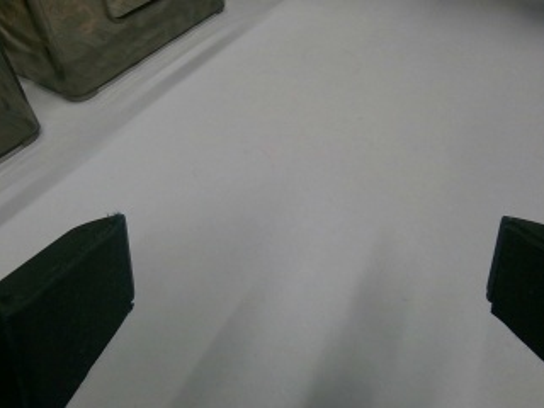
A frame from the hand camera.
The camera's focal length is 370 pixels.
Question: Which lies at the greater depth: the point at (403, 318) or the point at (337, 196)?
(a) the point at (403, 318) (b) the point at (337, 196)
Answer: b

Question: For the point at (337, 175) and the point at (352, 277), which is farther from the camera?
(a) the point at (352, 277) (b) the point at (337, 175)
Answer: b

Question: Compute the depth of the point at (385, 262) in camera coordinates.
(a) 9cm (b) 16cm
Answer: b

